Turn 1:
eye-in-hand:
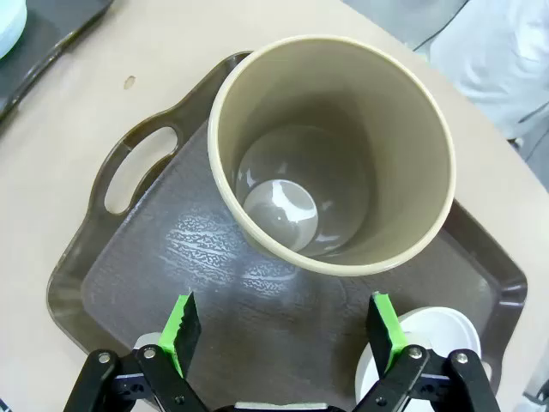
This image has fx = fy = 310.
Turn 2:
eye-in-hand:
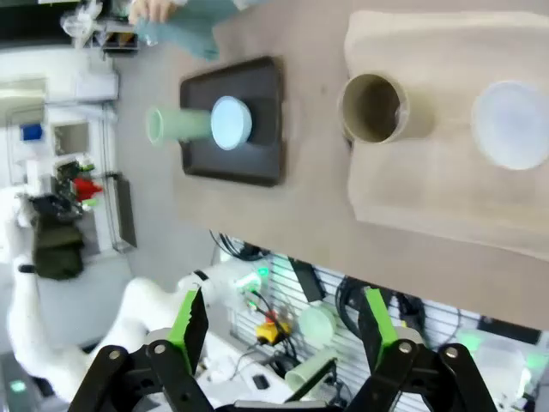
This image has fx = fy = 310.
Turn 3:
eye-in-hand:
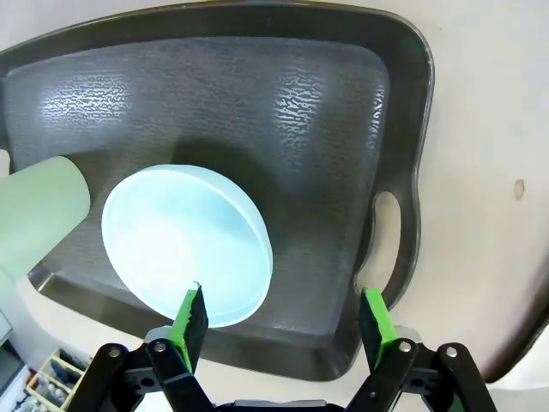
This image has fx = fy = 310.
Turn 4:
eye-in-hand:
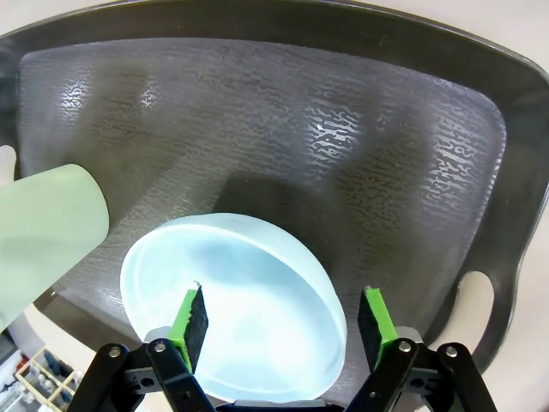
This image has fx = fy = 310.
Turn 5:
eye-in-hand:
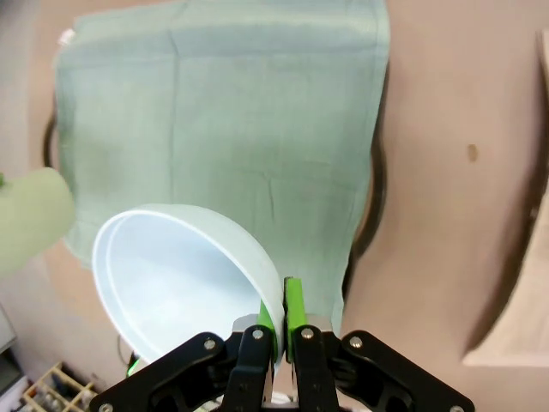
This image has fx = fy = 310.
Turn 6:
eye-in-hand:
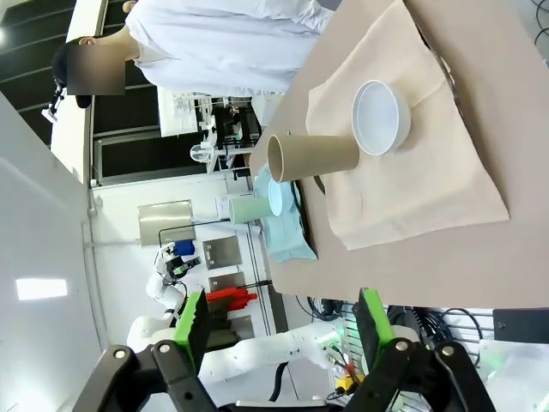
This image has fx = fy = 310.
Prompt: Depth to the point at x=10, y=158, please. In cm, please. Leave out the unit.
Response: 185.8

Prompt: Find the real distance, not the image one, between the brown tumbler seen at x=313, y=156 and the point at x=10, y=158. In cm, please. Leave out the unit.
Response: 261.1

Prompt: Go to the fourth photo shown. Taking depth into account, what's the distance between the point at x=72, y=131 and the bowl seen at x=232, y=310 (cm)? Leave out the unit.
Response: 16.8

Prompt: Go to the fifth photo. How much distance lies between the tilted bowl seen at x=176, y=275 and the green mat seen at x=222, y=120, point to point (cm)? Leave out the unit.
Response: 17.8

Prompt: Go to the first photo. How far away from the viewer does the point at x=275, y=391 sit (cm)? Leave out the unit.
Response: 23.0

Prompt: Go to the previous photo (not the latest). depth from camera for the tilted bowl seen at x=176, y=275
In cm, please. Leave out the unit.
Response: 16.4

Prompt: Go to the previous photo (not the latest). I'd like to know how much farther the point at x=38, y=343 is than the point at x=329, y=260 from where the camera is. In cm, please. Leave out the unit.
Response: 221.2

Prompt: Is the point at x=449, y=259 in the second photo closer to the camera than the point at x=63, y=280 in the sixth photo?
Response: yes

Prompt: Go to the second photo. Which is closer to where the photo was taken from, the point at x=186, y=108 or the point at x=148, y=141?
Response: point at x=186, y=108

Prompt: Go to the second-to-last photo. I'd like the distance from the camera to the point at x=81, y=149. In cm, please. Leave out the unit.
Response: 35.0

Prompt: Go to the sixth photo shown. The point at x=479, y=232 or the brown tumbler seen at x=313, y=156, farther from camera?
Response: brown tumbler seen at x=313, y=156

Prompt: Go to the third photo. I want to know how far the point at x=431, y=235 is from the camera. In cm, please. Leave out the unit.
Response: 20.4

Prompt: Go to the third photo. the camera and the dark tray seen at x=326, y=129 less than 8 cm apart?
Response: no

